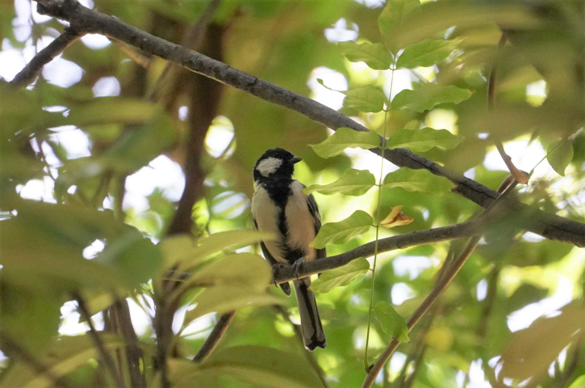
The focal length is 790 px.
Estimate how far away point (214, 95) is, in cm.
66.4
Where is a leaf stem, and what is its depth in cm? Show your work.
Location: (378, 230)
Edges: (366, 372), (392, 69)
Span in pixels = √((392 − 366)² + (372 − 69)²) = 304 px
Actual span ≈ 19.9 cm
Depth = focal length × actual span / span in pixels = 790 × 19.9 / 304 = 51.7 cm
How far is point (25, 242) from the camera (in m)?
0.353
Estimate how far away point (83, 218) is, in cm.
36.1
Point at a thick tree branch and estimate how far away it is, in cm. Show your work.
Location: (383, 247)
Edges: (274, 274), (483, 222)
Span in pixels = √((483 − 274)² + (274 − 222)²) = 215 px
Actual span ≈ 15.1 cm
Depth = focal length × actual span / span in pixels = 790 × 15.1 / 215 = 55.5 cm
